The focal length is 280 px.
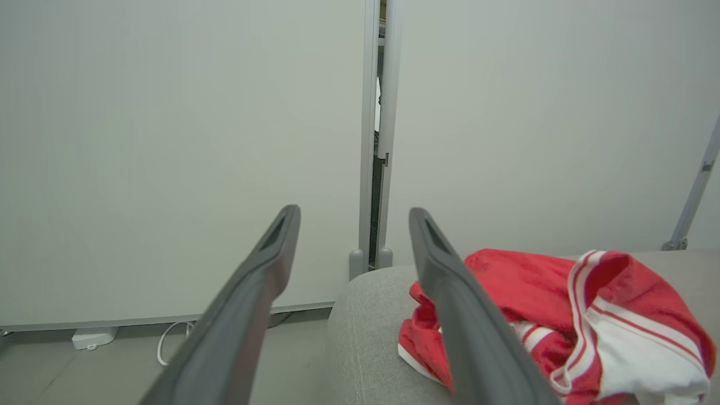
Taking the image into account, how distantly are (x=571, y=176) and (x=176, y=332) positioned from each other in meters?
1.215

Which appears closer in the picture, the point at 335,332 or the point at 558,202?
the point at 335,332

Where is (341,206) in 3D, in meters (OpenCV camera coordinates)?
(-0.050, 0.011, 0.708)

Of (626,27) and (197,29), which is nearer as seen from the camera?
(197,29)

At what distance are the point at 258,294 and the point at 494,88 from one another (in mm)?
746

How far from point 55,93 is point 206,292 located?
1.768 feet

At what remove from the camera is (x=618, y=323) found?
0.725 feet

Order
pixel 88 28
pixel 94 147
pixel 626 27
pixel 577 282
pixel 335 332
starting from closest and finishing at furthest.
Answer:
pixel 577 282 → pixel 335 332 → pixel 88 28 → pixel 94 147 → pixel 626 27

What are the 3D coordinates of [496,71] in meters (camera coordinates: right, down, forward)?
(0.321, -0.309, 0.646)

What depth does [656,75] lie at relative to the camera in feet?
2.332

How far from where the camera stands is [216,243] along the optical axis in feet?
2.226

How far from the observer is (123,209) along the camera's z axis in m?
0.609

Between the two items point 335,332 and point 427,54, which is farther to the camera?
point 427,54

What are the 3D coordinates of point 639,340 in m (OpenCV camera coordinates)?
(0.222, 0.109, 0.210)

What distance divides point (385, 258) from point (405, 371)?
49.1 centimetres

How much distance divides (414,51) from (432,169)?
27.6 cm

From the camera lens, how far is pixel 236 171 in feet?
2.061

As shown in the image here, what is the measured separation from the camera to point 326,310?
2.889ft

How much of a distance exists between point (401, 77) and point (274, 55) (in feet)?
0.903

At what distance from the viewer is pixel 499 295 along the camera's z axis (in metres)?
0.255

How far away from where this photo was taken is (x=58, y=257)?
24.25 inches

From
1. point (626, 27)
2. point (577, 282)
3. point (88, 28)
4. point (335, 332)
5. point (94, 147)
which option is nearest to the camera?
point (577, 282)

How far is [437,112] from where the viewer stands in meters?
0.661
